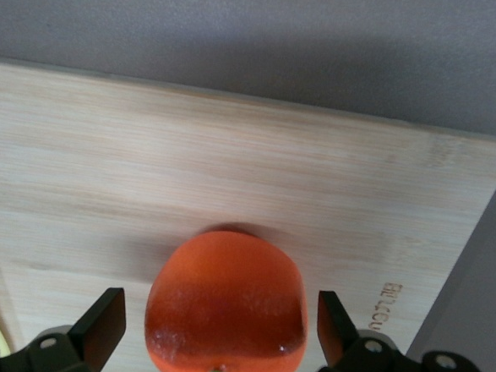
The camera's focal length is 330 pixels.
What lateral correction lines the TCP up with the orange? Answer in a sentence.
It's 0.4 centimeters to the right.
